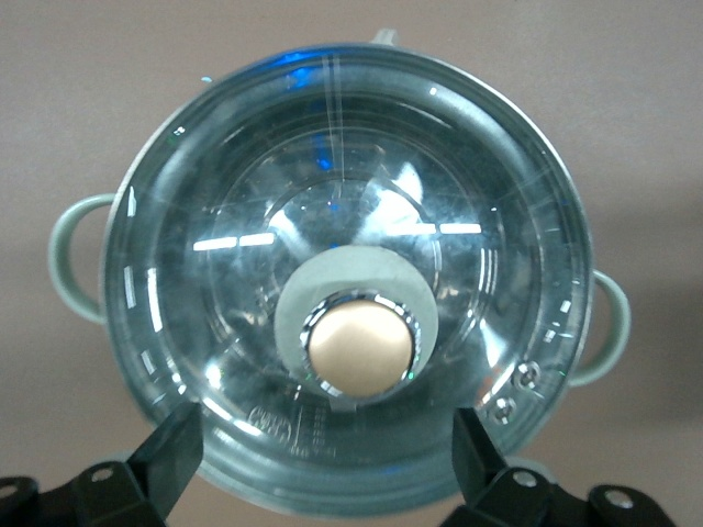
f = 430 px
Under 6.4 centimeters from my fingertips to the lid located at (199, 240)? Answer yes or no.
No
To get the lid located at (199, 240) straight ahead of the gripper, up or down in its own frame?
Up
